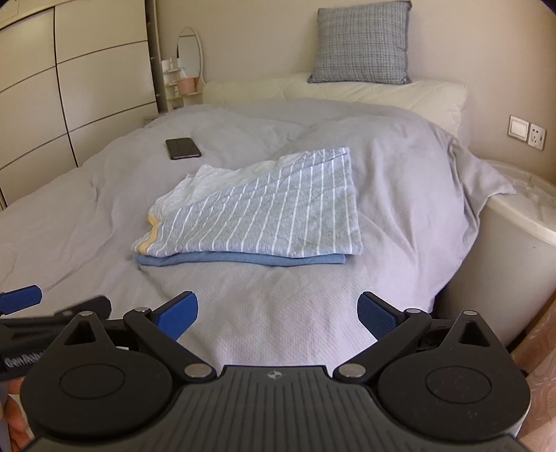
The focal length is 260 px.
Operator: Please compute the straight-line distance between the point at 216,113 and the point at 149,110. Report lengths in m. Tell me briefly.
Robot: Estimated: 1.641 metres.
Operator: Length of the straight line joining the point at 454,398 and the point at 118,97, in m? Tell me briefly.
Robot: 2.517 metres
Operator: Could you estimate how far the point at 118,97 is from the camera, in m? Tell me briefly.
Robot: The camera is 1.700 metres from the point at 118,97.
